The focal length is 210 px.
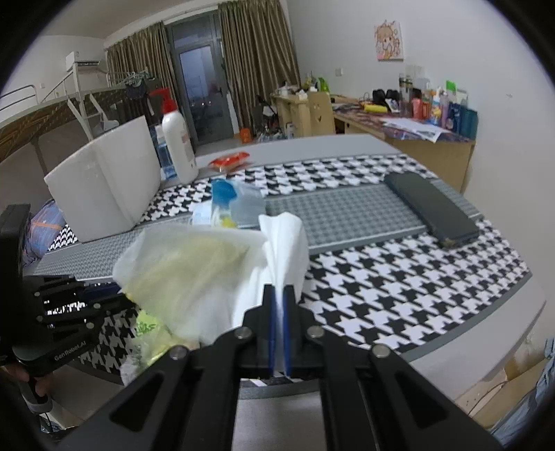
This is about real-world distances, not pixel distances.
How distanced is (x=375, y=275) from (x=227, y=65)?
388.7 cm

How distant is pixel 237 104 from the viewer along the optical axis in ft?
10.12

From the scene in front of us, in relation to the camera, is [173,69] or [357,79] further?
[173,69]

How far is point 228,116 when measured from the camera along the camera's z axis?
10.965 feet

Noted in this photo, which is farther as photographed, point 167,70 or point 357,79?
point 167,70

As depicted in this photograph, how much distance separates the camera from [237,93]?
9.718 feet

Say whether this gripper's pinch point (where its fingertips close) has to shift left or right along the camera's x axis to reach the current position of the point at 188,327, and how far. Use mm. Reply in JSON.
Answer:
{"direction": "left", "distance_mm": 57}

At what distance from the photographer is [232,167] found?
0.39m

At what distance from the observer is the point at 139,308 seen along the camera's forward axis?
173mm

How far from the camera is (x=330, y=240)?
0.22 m

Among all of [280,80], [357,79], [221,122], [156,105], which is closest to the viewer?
[357,79]

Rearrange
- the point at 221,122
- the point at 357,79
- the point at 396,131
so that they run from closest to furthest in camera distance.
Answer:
the point at 396,131
the point at 357,79
the point at 221,122

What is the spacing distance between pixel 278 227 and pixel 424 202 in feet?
0.69

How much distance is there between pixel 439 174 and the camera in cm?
65.0

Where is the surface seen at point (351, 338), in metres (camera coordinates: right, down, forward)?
(0.054, 0.075, 0.137)

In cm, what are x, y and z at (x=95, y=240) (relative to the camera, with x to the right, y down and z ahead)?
(-33.8, 0.8, 28.6)

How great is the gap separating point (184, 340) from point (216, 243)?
67mm

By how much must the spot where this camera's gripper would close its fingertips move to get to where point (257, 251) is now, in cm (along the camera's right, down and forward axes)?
(-1.5, -2.6, 1.1)

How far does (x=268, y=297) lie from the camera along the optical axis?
103 millimetres

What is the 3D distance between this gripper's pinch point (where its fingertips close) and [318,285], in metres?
0.06

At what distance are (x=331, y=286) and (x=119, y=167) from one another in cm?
33.9

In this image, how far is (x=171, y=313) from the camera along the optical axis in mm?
116

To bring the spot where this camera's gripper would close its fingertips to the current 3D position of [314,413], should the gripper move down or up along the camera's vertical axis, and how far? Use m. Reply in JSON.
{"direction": "down", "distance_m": 0.076}

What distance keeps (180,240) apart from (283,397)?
12.2 centimetres

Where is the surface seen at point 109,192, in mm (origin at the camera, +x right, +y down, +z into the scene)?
(-246, -65, 233)

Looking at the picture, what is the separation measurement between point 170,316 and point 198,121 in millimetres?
4104

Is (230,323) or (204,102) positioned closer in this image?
(230,323)
